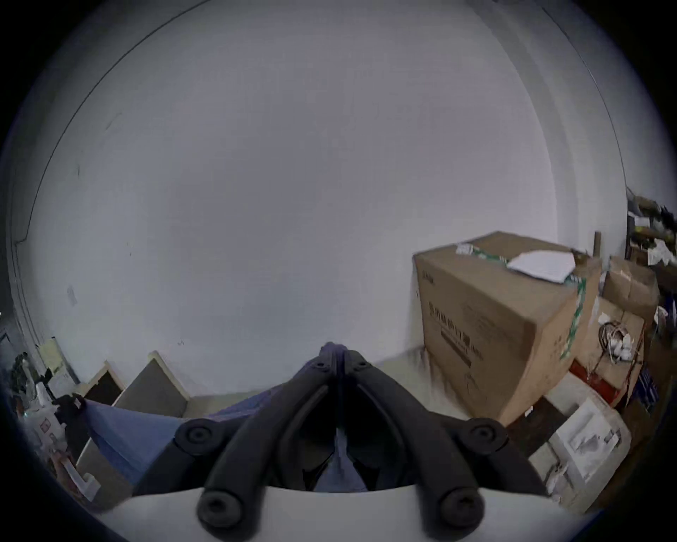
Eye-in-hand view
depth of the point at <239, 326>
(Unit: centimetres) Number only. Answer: 81.8
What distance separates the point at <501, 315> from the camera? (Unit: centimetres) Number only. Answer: 36.4
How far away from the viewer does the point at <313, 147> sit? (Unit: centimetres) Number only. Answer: 65.0
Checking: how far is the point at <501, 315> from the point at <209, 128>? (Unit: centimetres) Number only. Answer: 116.3
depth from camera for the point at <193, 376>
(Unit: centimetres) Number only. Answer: 87.6
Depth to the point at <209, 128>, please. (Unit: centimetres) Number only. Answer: 57.1
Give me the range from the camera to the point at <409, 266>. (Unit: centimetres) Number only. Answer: 81.9
